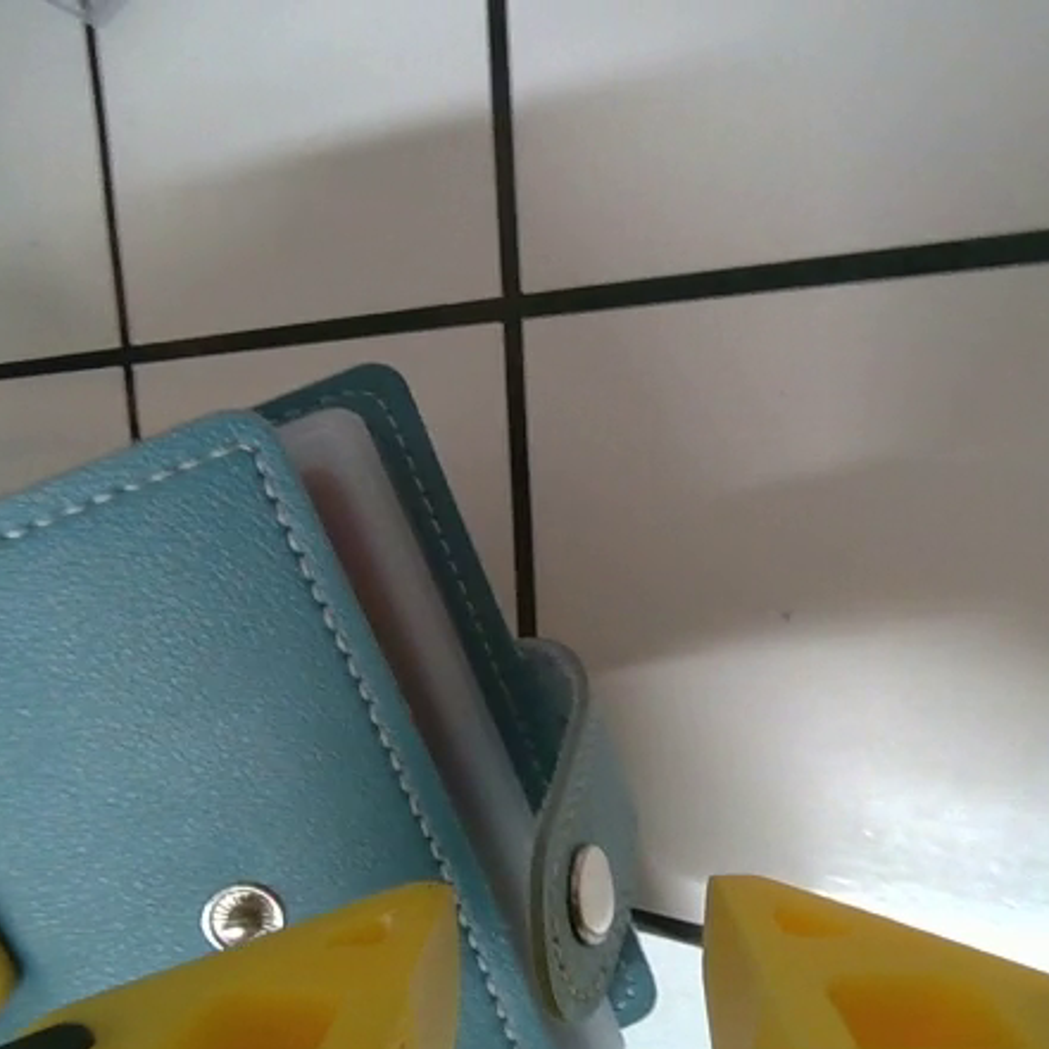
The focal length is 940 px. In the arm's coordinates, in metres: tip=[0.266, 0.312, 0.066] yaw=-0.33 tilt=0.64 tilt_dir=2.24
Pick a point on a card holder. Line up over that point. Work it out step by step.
Card holder: pixel (110, 700)
Where the gripper would land: (773, 768)
Gap right in the image: about -0.047 m
Gap up in the image: about 0.022 m
Image right, in the arm's axes = (cos(yaw), sin(yaw)) = (cos(-0.33), sin(-0.33)) = (0.946, -0.324)
Image up, in the arm's axes = (-sin(yaw), cos(yaw)) = (0.324, 0.946)
Move = gap right * image right + gap up * image up = -0.047 * (0.946, -0.324) + 0.022 * (0.324, 0.946) = (-0.037, 0.036) m
Target = tip + move = (0.266, 0.312) + (-0.037, 0.036) = (0.229, 0.348) m
Distance to move = sqrt((-0.037)^2 + 0.036^2) = 0.052 m
Already lined up (within 0.02 m)? 0.052 >= 0.02, so no
